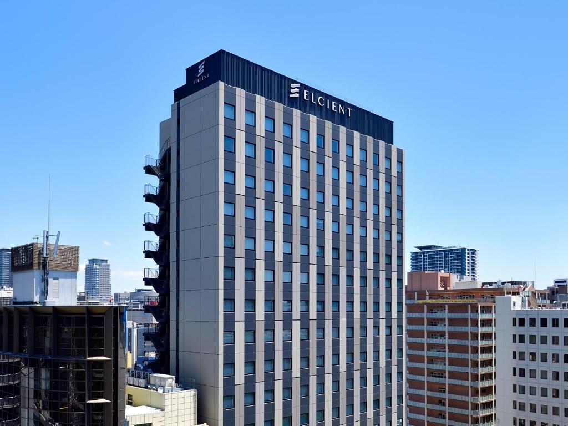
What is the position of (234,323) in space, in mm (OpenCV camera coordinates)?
(-6194, 13808, 62906)

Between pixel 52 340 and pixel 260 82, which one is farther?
pixel 260 82

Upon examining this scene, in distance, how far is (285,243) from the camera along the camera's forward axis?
7031 cm

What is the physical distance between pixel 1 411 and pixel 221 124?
45517 millimetres

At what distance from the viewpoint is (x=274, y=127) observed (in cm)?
7019

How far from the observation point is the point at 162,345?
7031 centimetres

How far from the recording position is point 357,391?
257 ft

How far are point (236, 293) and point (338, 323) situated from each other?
20.4 meters

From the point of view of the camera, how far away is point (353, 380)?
7781 centimetres

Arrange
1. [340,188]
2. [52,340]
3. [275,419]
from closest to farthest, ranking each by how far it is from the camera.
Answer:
[52,340]
[275,419]
[340,188]

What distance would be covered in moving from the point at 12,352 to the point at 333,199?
48012 millimetres

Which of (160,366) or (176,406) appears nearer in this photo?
(176,406)

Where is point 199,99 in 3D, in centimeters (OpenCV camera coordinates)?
(-1120, -1509, 6675)

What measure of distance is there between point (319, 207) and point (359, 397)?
3041 cm

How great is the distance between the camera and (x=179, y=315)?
67625 millimetres

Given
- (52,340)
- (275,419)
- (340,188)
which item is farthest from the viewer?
(340,188)

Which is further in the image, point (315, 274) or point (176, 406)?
point (315, 274)

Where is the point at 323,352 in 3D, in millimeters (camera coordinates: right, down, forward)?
(5792, 20373, 73625)

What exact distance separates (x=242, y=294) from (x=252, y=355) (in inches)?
314

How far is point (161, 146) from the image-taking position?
2943 inches

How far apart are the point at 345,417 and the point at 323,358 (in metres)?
10.3

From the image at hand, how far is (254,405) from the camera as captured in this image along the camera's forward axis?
6419cm

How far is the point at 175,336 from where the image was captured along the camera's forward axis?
224 ft
